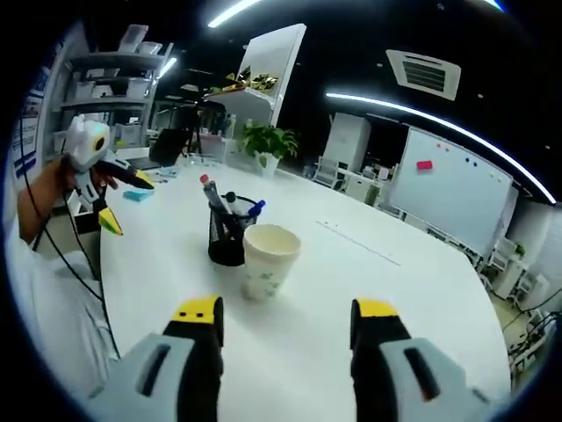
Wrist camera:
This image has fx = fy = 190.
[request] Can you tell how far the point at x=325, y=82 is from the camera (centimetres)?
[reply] Approximately 330.6 centimetres.
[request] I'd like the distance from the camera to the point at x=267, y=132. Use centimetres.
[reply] Roughly 96.1 centimetres.
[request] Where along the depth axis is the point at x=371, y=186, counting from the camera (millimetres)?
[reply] That's 2982 millimetres.
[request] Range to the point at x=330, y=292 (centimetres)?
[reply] The depth is 29.5 centimetres.
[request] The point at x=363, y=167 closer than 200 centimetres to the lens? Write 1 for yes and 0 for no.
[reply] 0
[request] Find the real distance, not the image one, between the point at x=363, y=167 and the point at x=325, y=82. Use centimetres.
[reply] It's about 309.4 centimetres.
